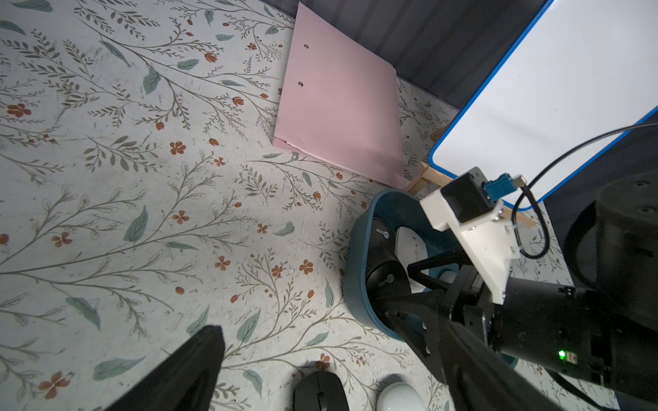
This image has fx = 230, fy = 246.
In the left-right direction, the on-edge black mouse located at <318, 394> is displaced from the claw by 9 millimeters left.
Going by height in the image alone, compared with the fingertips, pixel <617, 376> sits lower.
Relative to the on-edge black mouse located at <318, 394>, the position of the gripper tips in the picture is higher.
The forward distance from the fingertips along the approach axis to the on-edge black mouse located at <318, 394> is 55 millimeters.
